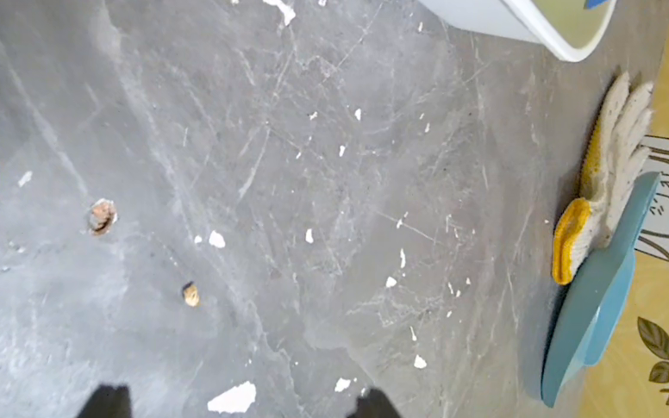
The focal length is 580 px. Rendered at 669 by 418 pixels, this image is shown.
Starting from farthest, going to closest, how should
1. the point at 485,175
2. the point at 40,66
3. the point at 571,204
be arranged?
the point at 571,204 > the point at 485,175 > the point at 40,66

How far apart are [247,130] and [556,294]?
41.8 cm

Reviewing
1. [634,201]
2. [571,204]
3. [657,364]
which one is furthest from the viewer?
[657,364]

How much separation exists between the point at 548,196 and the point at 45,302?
1.355 feet

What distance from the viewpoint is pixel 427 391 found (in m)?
0.392

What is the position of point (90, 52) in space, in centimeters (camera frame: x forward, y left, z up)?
(15.2, 7.0, 4.2)

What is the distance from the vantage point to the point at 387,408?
0.098 metres

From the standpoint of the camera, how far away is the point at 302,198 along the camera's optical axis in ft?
0.813

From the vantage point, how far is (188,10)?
176mm

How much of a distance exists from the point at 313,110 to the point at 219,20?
64 millimetres

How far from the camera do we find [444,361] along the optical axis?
1.321ft

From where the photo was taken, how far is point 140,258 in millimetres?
187

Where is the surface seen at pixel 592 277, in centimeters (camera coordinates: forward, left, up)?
(56.1, -21.2, -4.7)

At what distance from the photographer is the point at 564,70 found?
46.2 cm

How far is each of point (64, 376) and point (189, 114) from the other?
8.6 cm

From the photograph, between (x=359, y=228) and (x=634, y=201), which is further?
(x=634, y=201)

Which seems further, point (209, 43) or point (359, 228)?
point (359, 228)

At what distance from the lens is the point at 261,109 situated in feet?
0.706

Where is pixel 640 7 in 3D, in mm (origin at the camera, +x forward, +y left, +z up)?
(589, -285, 185)

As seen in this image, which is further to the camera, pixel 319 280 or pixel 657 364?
pixel 657 364

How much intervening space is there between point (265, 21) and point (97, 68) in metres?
0.071

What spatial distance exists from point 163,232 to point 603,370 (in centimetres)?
68.8

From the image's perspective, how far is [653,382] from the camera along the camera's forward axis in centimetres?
74.0
